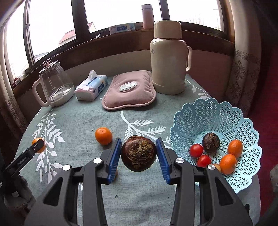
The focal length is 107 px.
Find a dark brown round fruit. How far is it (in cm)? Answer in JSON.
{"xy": [138, 156], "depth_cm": 10.1}
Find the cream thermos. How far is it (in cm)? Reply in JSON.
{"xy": [167, 61], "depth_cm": 28.2}
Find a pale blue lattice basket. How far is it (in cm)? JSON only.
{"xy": [208, 108], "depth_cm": 22.1}
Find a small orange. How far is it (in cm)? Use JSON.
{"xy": [103, 138], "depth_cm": 21.5}
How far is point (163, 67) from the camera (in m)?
0.30
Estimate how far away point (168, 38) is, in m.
0.24
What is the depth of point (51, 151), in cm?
22.1
